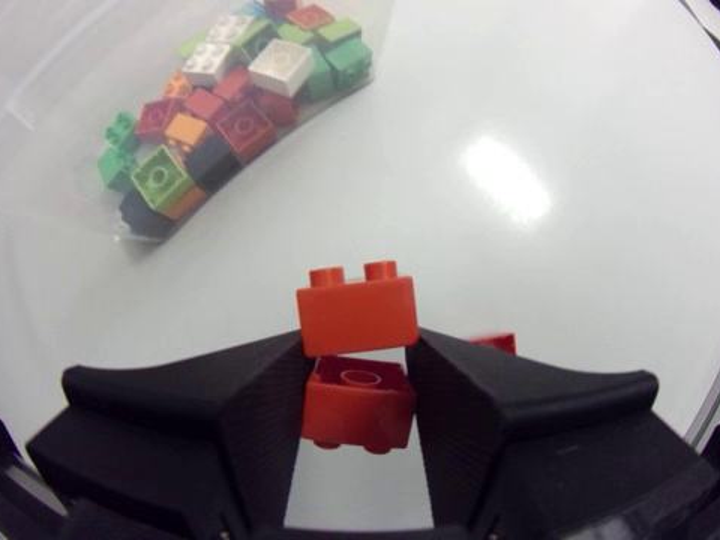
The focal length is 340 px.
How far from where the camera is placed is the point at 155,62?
0.099 m

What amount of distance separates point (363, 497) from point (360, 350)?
176 millimetres

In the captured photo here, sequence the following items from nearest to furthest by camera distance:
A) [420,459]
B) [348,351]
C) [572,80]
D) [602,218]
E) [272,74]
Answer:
1. [348,351]
2. [272,74]
3. [420,459]
4. [602,218]
5. [572,80]

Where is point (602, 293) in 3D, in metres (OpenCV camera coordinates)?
(0.185, 0.021, 0.213)

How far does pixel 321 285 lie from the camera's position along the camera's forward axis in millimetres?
88

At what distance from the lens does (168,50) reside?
0.323 feet

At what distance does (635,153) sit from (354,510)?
38.3 cm

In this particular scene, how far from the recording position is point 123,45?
0.173 meters

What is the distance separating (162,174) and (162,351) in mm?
129

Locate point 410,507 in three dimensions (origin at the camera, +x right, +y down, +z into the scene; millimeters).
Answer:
(35, 168, 195)

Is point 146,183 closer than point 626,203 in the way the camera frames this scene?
Yes

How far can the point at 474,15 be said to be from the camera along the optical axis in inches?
10.06

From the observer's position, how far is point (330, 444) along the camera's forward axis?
0.304 feet

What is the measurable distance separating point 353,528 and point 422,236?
0.217 meters

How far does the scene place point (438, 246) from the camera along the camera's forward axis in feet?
0.728

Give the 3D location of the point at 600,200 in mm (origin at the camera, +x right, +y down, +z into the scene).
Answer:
(198, -53, 224)

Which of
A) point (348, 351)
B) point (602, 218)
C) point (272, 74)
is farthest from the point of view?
point (602, 218)

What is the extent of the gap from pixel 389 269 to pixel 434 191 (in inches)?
6.15

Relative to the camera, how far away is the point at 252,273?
0.729 ft

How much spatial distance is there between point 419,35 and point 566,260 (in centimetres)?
23.0

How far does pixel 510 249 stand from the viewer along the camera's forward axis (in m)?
0.220

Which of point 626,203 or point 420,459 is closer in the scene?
point 420,459
